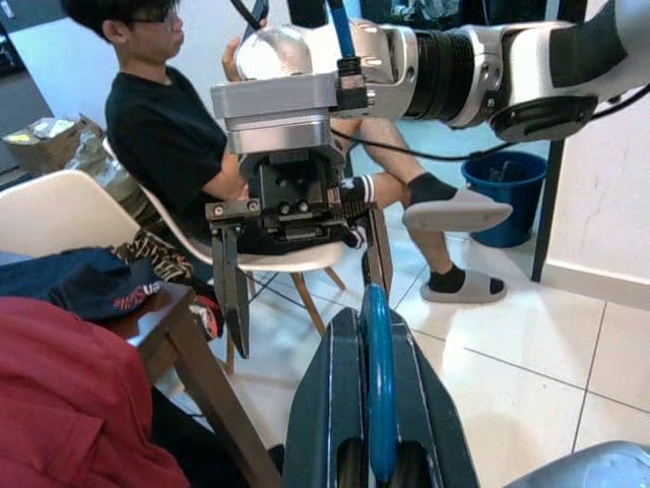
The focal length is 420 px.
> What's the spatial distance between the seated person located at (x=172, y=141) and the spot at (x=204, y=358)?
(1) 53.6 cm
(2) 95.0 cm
(1)
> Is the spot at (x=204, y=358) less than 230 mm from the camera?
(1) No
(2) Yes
(1)
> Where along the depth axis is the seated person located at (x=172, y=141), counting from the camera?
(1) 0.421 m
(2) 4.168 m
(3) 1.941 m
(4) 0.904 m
(4)
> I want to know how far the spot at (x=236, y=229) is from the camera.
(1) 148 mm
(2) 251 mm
(2)
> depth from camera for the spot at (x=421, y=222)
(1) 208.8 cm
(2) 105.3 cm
(2)
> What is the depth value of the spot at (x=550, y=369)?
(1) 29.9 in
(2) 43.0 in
(2)
